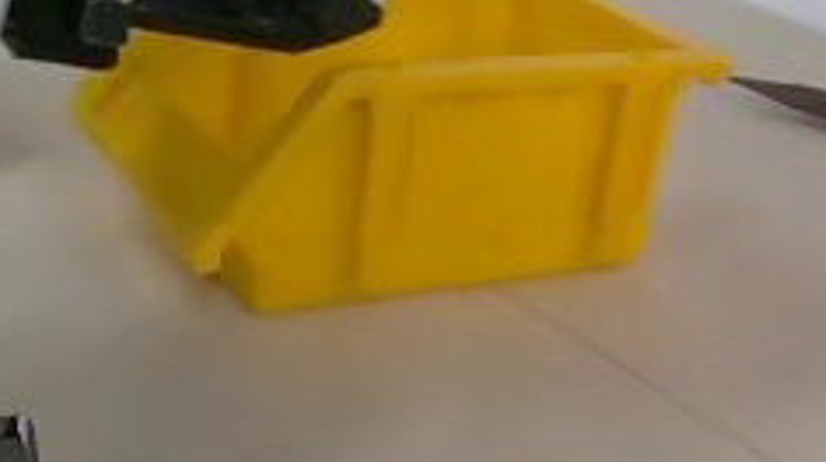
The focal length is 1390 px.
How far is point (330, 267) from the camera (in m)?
0.426
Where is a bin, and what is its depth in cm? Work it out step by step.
Position in the image: (470, 145)
Opposite edges: (124, 169), (679, 93)
Apparent span = sqrt((679 - 124)**2 + (169 - 93)**2) = 560 px
True span ~ 18.2 cm
Distance from the camera = focal length * true span / apparent span = 1390 * 18.2 / 560 = 45.2 cm
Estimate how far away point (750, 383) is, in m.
0.450
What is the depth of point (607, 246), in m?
0.485
